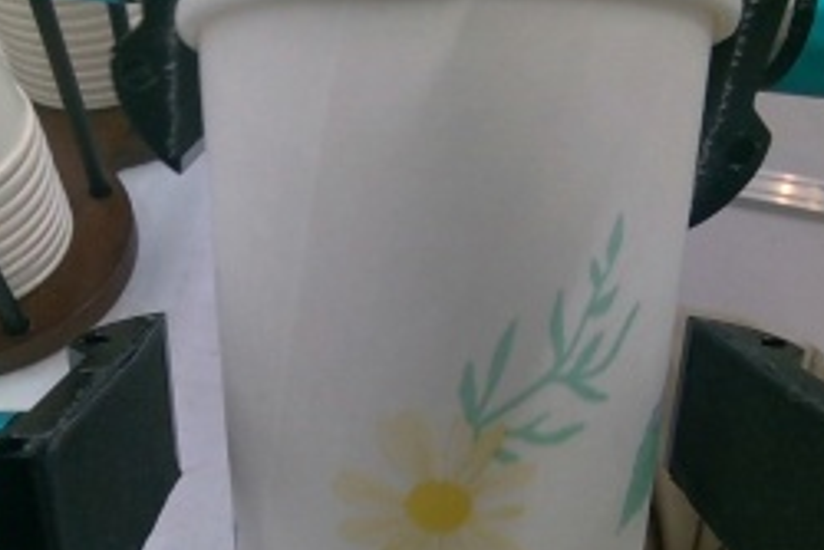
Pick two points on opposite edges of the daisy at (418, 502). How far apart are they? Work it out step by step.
Actual span ≈ 1.6 cm
Endpoints: (340, 500), (518, 506)
Apparent span = √((518 − 340)² + (506 − 500)²) = 178 px
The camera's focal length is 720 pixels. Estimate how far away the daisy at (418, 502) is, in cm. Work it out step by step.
Depth = focal length × actual span ÷ apparent span = 720 × 1.6 ÷ 178 = 6.5 cm
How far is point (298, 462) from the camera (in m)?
0.066
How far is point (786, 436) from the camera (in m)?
0.074
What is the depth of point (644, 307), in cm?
6.4
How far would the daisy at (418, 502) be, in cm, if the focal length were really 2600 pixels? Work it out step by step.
Depth = focal length × actual span ÷ apparent span = 2600 × 1.6 ÷ 178 = 23.4 cm
